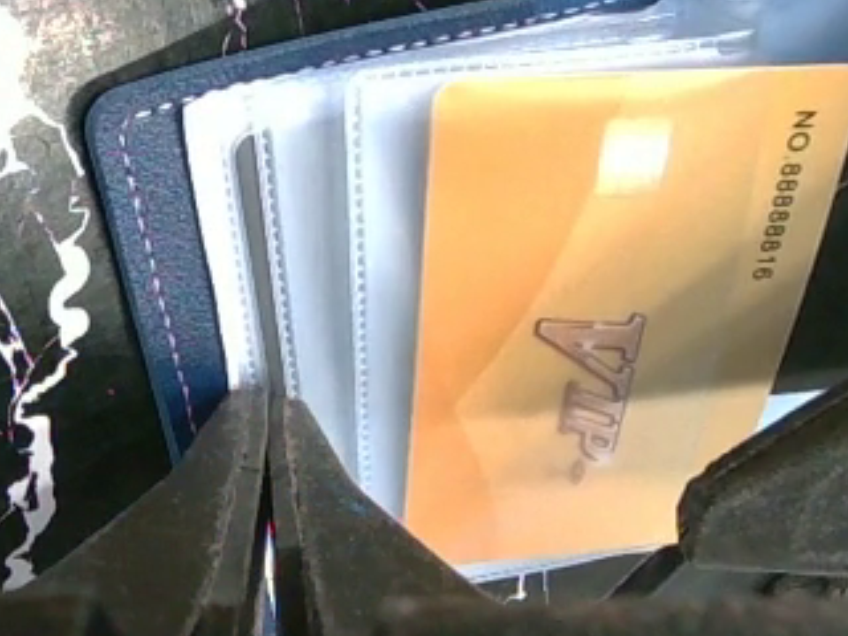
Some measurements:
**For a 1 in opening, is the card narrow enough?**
No

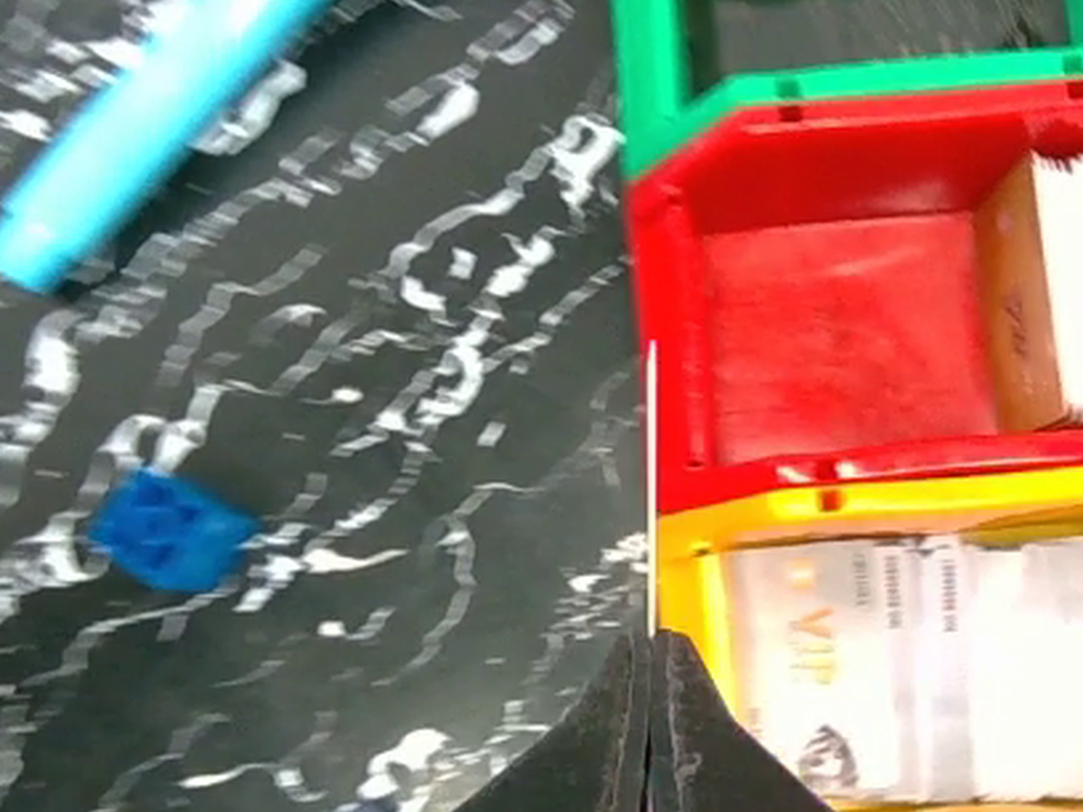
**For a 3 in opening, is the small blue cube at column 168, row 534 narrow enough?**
Yes

